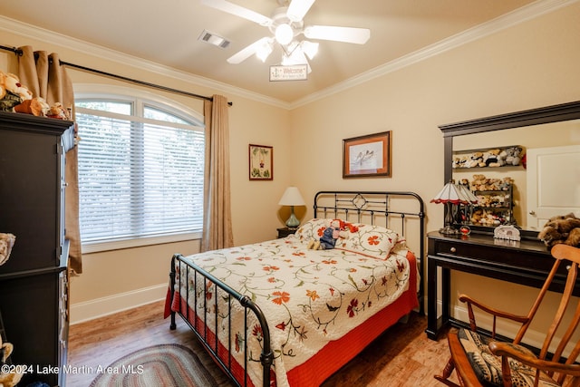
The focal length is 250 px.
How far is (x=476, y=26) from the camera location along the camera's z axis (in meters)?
2.22

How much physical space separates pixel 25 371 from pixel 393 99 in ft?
11.5

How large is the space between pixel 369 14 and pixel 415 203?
1830 mm

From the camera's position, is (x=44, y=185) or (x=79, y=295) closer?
(x=44, y=185)

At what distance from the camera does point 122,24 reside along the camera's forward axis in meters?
2.20

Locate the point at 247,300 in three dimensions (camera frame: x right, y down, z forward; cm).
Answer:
(-22, 56, 131)

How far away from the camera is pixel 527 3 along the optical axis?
194cm

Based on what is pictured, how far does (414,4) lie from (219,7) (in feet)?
4.89

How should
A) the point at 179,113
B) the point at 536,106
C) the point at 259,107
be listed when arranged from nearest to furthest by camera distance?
the point at 536,106, the point at 179,113, the point at 259,107

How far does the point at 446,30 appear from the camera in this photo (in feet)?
7.44

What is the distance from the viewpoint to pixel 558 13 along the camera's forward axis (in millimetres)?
1891

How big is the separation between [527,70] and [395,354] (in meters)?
2.51

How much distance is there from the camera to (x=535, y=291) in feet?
6.59

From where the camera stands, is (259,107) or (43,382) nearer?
(43,382)

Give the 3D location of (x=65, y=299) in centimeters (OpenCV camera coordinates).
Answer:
(-181, 86, 204)

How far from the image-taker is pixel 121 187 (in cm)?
275

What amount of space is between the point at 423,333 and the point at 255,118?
3307 mm

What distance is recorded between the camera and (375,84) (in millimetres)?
3018

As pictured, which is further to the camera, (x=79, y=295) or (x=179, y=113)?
(x=179, y=113)

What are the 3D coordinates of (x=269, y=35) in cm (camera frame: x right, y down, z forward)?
(-19, -149, 238)

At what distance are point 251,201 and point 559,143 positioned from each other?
10.6ft

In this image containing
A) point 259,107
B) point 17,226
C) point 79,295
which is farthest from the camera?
point 259,107

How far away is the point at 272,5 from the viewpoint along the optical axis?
6.36ft
